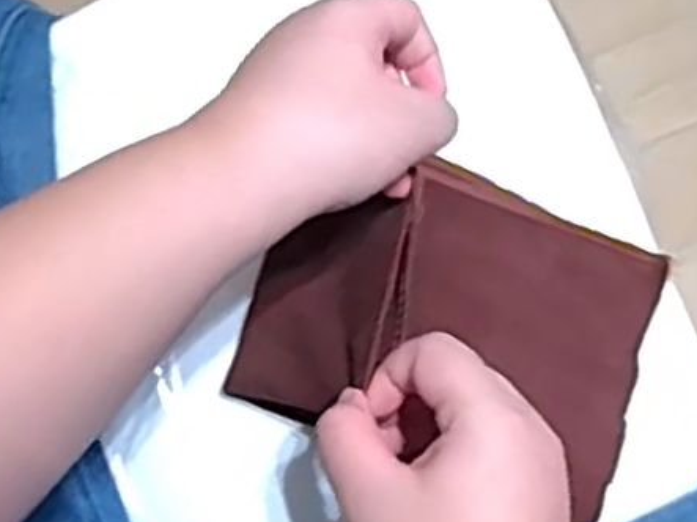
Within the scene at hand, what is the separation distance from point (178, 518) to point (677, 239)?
707mm

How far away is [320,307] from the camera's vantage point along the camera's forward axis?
0.495 meters

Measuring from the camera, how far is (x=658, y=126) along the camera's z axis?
1.097 meters

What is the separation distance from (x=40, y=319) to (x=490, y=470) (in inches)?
6.49

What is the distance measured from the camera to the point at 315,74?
40.0 cm

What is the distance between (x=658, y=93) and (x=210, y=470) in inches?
29.38

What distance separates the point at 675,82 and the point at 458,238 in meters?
0.659

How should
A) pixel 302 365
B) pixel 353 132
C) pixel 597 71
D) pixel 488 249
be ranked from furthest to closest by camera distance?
pixel 597 71
pixel 488 249
pixel 302 365
pixel 353 132

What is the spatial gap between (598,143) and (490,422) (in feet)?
0.750

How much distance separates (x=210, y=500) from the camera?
0.523 metres

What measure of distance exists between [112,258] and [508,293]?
249 mm

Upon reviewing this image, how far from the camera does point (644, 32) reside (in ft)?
3.655

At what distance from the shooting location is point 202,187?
360 millimetres

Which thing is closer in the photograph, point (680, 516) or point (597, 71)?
point (680, 516)

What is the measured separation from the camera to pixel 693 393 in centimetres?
55.0

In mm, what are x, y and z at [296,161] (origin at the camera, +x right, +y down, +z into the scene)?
(-18, -35, 378)

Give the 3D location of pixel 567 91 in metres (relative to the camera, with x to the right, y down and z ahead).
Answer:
(0.115, -0.089, 0.569)

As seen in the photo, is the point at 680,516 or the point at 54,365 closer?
the point at 54,365

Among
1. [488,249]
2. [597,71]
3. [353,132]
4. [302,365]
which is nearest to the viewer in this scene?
[353,132]

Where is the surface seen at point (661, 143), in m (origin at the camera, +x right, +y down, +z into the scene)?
(0.316, -0.118, 1.095)

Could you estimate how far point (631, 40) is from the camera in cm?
111.1

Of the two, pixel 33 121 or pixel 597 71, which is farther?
pixel 597 71

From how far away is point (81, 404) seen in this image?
357 millimetres
